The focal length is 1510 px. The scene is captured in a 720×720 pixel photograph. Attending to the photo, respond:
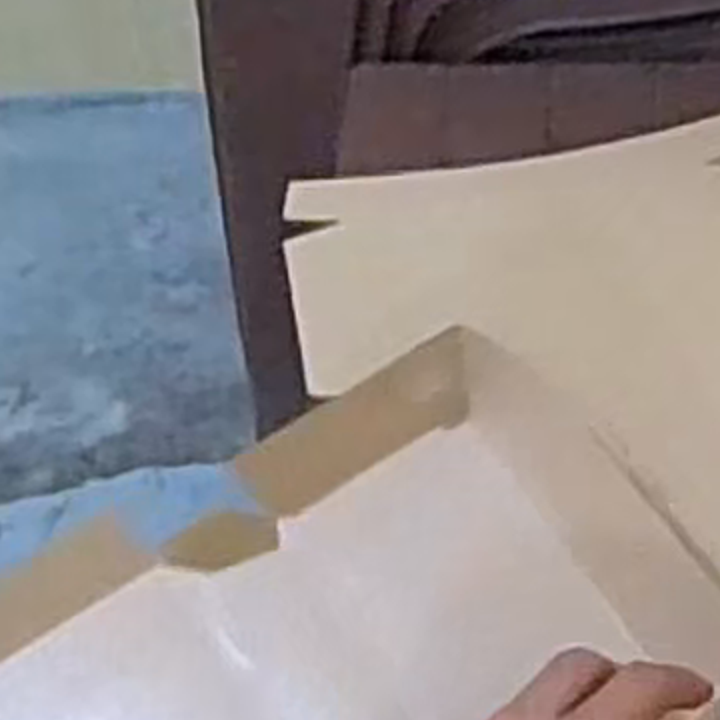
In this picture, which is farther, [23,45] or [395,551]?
[23,45]

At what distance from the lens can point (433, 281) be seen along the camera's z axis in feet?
2.372

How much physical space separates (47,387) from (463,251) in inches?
34.12

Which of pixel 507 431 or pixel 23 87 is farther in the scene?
pixel 23 87

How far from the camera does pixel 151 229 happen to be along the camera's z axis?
5.300 feet

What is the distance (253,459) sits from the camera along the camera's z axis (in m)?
0.607

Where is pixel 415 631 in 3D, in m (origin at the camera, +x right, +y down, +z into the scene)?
(0.021, 0.107, 0.587)

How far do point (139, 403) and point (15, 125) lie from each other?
417 mm

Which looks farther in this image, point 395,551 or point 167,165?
point 167,165

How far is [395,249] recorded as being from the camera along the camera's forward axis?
0.736 m

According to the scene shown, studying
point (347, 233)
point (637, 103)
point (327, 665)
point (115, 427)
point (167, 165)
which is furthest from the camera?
point (167, 165)

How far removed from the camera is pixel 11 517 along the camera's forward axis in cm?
144.7

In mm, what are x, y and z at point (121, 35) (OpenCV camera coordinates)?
(-262, -357, 1729)

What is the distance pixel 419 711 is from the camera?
577 millimetres

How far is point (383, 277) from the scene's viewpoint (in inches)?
28.52

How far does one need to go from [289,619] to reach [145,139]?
1.168 m

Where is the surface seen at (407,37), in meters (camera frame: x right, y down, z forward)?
(0.027, -0.181, 0.870)

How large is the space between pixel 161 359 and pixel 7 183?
296 mm

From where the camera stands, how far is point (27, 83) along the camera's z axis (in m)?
1.779

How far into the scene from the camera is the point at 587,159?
0.774 meters

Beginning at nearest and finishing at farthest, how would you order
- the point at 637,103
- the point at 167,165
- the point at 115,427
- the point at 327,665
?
the point at 327,665
the point at 637,103
the point at 115,427
the point at 167,165

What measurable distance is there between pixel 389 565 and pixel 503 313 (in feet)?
0.531

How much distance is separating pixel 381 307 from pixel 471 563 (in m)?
0.160
